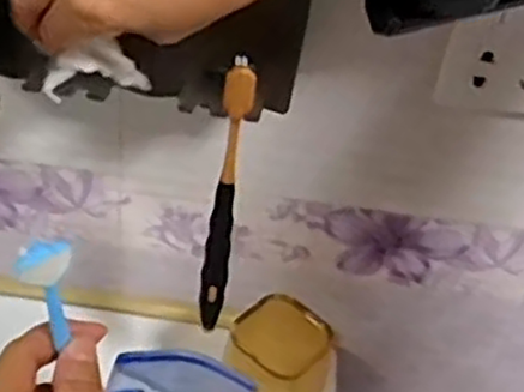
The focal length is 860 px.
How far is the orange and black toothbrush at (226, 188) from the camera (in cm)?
46.7
